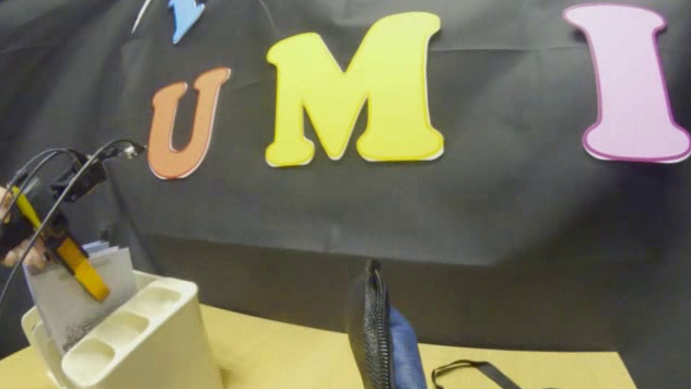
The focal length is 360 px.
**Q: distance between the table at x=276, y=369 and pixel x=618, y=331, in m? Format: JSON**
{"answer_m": 0.575}

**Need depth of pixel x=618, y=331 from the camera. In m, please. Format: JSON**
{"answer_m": 0.397}

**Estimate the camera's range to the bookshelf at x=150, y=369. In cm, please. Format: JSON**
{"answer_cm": 32.2}

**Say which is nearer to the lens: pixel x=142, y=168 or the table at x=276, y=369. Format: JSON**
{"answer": "table at x=276, y=369"}

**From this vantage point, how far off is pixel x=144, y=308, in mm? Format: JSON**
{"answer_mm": 401}

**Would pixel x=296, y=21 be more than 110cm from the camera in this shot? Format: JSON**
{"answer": false}

